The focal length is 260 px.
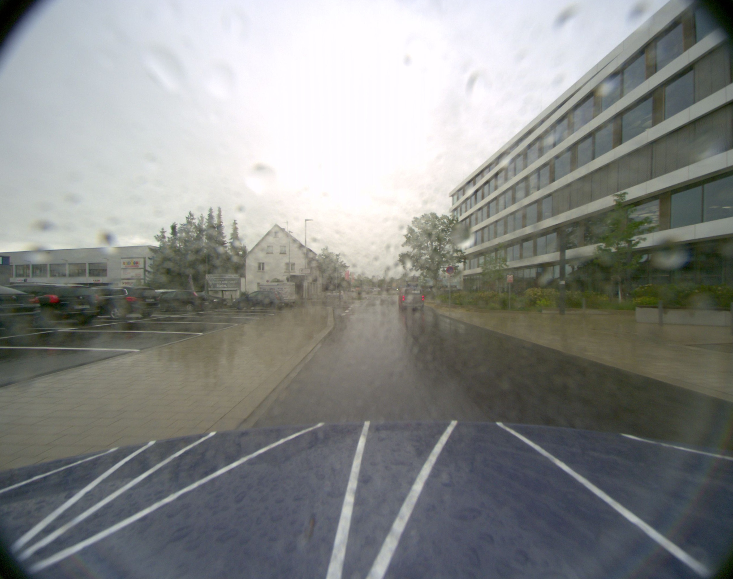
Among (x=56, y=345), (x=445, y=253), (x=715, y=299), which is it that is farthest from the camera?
(x=445, y=253)

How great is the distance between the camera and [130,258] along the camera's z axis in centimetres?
5574

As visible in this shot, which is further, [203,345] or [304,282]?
[304,282]

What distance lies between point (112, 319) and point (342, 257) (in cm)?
5354

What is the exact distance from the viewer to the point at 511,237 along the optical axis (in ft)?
132

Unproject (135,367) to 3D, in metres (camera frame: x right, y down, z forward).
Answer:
(-4.96, 1.60, 5.49)

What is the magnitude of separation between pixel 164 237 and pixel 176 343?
1983 inches

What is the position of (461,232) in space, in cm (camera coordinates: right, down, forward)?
(1372, -871, 3771)

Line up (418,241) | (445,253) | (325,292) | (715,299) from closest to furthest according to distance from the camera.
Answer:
(715,299) < (418,241) < (445,253) < (325,292)

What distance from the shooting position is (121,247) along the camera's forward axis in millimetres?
54183

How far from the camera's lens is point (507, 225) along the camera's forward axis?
42.5 meters

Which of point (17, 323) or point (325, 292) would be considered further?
point (325, 292)

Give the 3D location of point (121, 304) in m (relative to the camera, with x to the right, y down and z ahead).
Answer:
(-11.59, 0.58, 12.11)

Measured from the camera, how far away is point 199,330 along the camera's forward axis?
9.95m

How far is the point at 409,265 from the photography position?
4016 centimetres

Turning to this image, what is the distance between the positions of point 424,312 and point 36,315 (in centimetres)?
1970

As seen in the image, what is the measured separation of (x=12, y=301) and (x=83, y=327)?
115 inches

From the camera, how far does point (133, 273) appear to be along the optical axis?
53127 mm

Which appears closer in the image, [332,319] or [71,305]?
[71,305]

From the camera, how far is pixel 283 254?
133 feet

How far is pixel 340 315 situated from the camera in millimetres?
17966

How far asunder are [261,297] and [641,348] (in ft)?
63.8

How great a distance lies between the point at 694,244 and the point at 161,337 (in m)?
34.3
